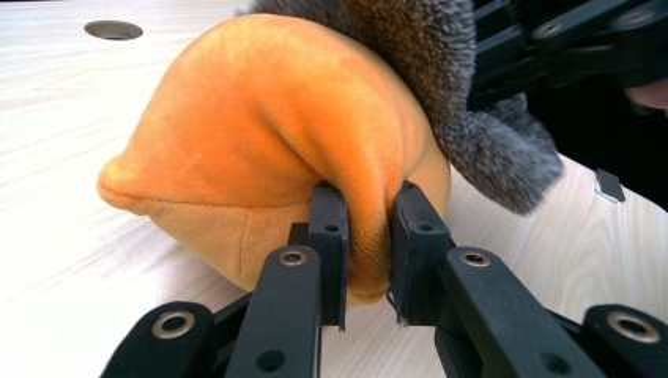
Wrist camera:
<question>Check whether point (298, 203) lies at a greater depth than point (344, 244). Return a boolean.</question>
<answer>true</answer>
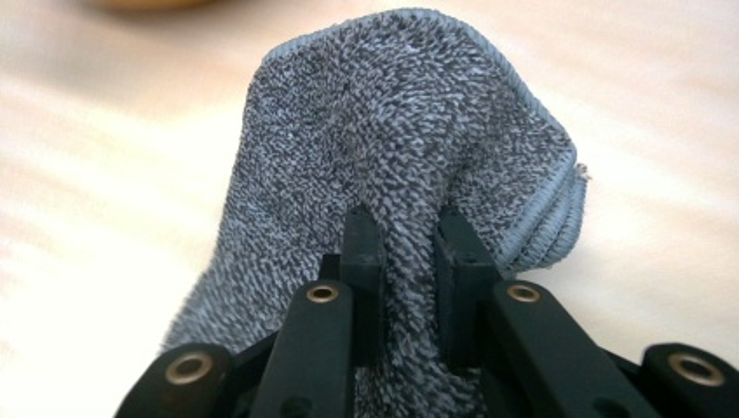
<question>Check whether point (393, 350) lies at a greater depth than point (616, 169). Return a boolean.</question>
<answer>false</answer>
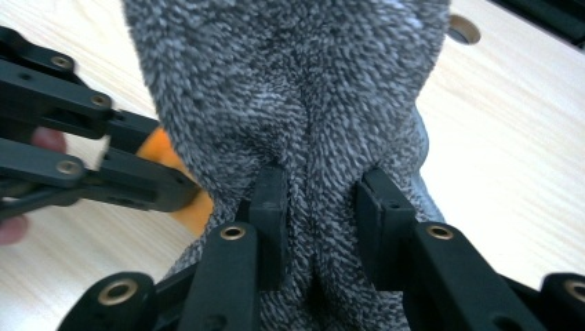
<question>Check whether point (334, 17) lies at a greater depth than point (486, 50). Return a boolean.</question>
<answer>false</answer>
